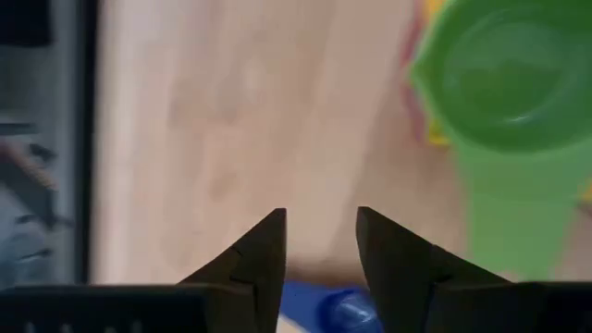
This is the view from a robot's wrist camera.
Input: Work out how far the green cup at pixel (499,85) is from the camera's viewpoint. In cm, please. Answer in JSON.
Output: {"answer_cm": 13.2}
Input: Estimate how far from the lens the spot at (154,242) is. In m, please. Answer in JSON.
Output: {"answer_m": 0.327}
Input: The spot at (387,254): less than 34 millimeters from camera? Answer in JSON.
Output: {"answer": false}
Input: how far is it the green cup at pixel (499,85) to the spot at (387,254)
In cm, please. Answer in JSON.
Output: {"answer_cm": 10.4}
